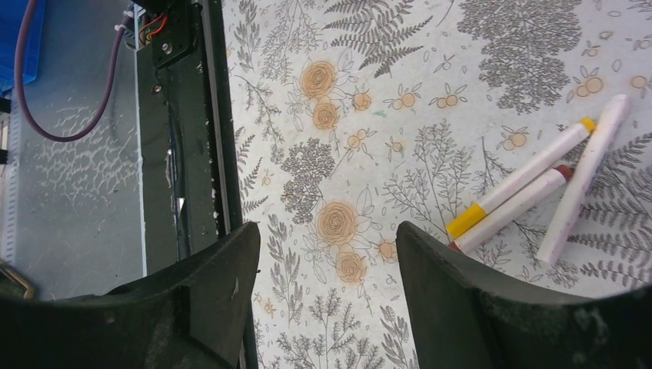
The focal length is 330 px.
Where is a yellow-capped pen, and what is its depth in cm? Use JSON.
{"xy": [580, 130], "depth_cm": 22.5}
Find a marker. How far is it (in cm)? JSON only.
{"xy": [617, 109], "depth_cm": 22.0}
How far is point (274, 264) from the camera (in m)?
0.33
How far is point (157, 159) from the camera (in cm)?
42.8
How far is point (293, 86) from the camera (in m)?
0.35
